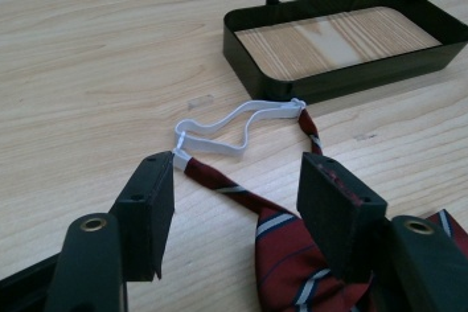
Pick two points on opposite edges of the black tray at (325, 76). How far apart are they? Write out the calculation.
True size ≈ 19.8 cm
Opposite edges: (224, 52), (459, 52)
Apparent size = 459 - 224 = 235 px
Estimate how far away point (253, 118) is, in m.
0.21
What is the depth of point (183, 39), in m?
0.27
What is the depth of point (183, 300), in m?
0.14
